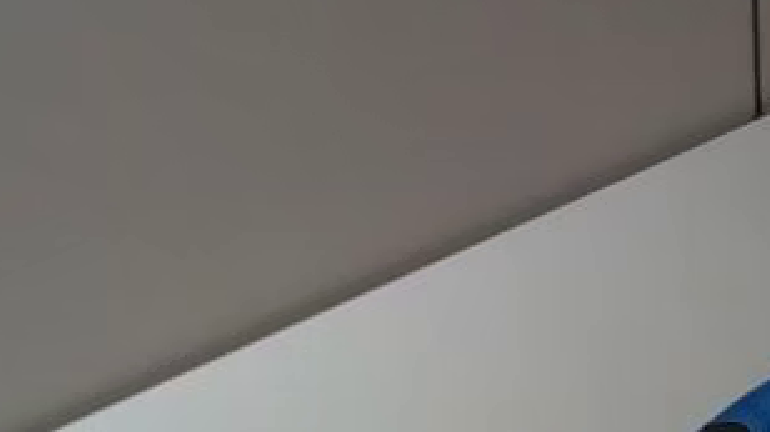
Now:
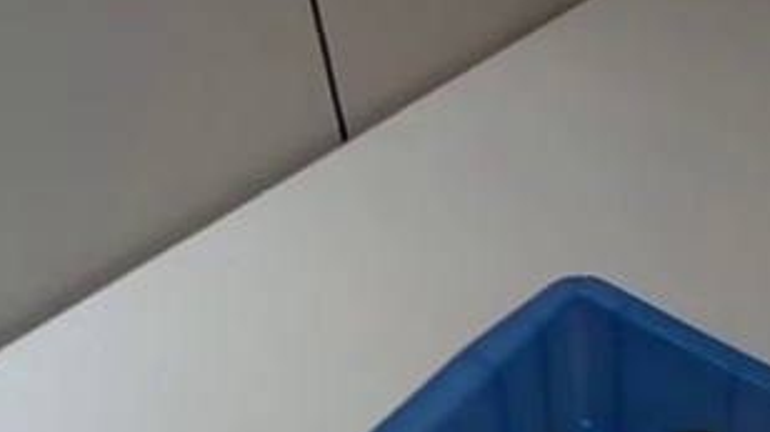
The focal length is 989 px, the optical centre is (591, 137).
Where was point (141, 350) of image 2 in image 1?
[580, 269]
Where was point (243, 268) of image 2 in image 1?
[668, 214]
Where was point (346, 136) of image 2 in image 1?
[761, 111]
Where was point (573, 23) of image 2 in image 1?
out of view
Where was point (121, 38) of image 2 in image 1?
out of view
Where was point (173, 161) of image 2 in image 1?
[617, 111]
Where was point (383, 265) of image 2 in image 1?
out of view
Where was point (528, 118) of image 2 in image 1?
out of view
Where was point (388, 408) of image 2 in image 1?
out of view
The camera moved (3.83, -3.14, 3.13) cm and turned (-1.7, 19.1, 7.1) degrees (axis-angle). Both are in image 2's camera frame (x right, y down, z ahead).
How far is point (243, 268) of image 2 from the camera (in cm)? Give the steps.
In image 1: (668, 214)
Lens distortion: small
Without the rotation = (668, 214) rotated by (1.7, -19.1, -7.1) degrees = (341, 197)
Parallax in x = 341 - 243 = 98 px
Pixels from centre = 341 - 591 = -250 px
Depth = (focal length * move right - pixels from centre * move ahead) / parallax = (989 * 3.83 - (-250) * 3.13) / 98 = (3787.87 - (-782.5)) / 98 = 4570.37 / 98 = 46.6 cm
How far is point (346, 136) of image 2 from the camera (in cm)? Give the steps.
In image 1: (761, 111)
Lens distortion: small
Without the rotation = (761, 111) rotated by (1.7, -19.1, -7.1) degrees = (423, 81)
Parallax in x = 423 - 346 = 77 px
Pixels from centre = 423 - 591 = -168 px
Depth = (focal length * move right - pixels from centre * move ahead) / parallax = (989 * 3.83 - (-168) * 3.13) / 77 = (3787.87 - (-525.84)) / 77 = 4313.71 / 77 = 56.0 cm
